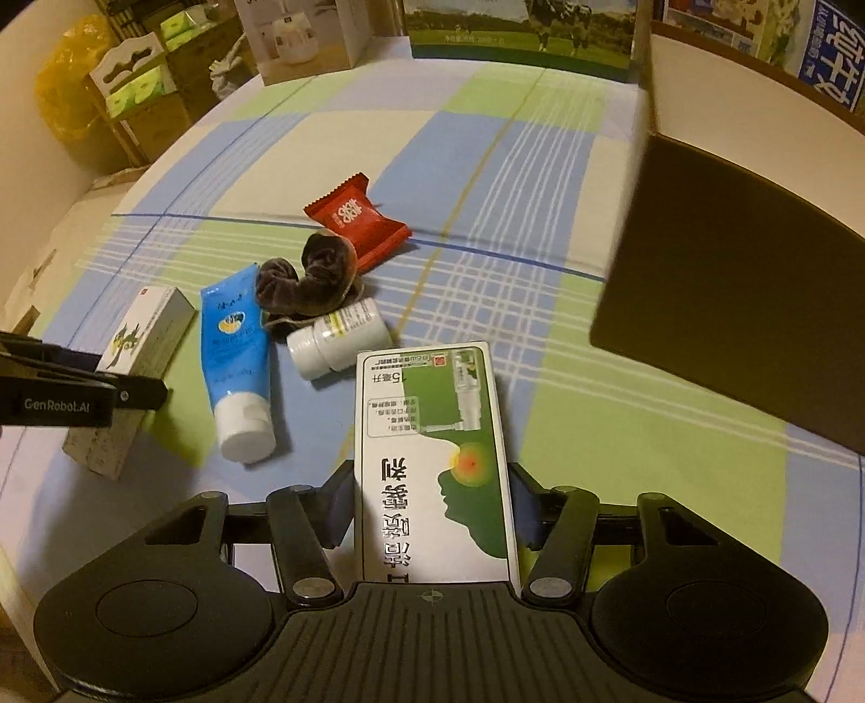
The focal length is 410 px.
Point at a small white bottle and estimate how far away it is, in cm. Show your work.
Pixel: (328, 345)
Edges: (293, 362), (382, 319)
Apparent span = sqrt((382 - 293)^2 + (362 - 319)^2) = 99 px
True span: about 4.7 cm
Depth = focal length * true span / apparent span = 410 * 4.7 / 99 = 19.5 cm
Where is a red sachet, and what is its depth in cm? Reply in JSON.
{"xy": [344, 211], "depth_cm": 23.1}
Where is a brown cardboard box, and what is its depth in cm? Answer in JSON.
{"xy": [734, 286], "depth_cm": 11.7}
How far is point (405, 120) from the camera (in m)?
0.318
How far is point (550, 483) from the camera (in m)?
0.164
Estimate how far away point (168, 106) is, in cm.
73.9
